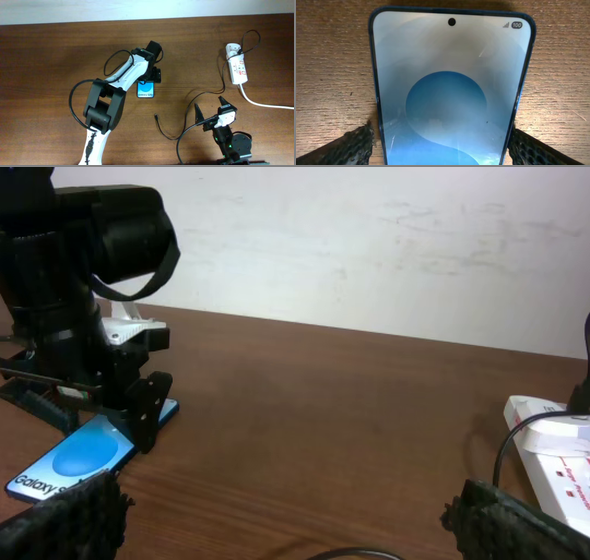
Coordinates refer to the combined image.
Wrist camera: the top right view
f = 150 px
Input: What is the two-direction offset between the gripper axis and the phone at <434, 101>?
Options: left 0 cm, down 3 cm | left 0 cm, up 3 cm
Output: left 0 cm, up 3 cm
